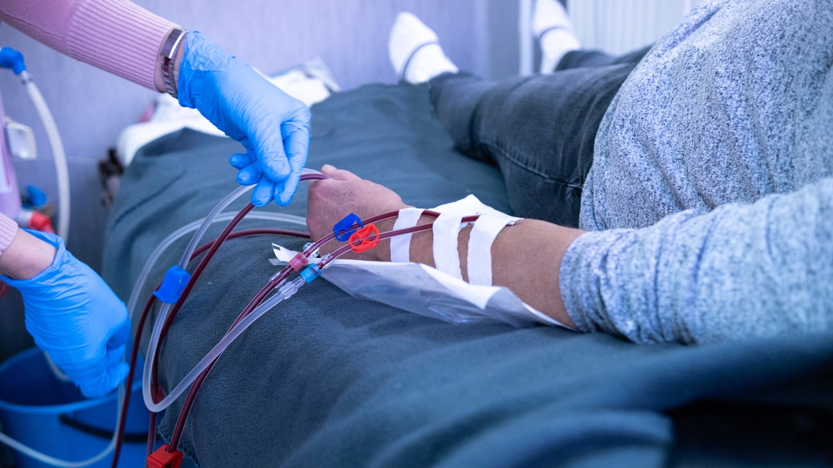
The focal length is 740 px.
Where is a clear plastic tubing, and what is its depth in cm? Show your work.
Pixel: (168, 306)
Edges: (150, 410), (245, 186)
Apparent size = sqrt((245 - 150)**2 + (410 - 186)**2) = 243 px
True size ~ 21.3 cm
Distance from the camera = focal length * true size / apparent size = 740 * 21.3 / 243 = 64.9 cm
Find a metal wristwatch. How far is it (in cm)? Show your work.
Pixel: (169, 58)
Edges: (167, 92), (174, 28)
Apparent size = sqrt((174 - 167)**2 + (92 - 28)**2) = 64 px
True size ~ 6.3 cm
Distance from the camera = focal length * true size / apparent size = 740 * 6.3 / 64 = 72.8 cm
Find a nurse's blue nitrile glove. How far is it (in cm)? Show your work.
Pixel: (248, 117)
Edges: (187, 36), (296, 187)
Apparent size = sqrt((296 - 187)**2 + (187 - 36)**2) = 186 px
True size ~ 17.3 cm
Distance from the camera = focal length * true size / apparent size = 740 * 17.3 / 186 = 68.8 cm
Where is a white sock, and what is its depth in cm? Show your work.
Pixel: (416, 50)
Edges: (395, 21), (434, 75)
Apparent size = sqrt((434 - 395)**2 + (75 - 21)**2) = 67 px
True size ~ 13.8 cm
Distance from the camera = focal length * true size / apparent size = 740 * 13.8 / 67 = 152.4 cm
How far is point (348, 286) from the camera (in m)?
0.607
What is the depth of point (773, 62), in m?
0.552
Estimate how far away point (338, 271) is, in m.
0.621
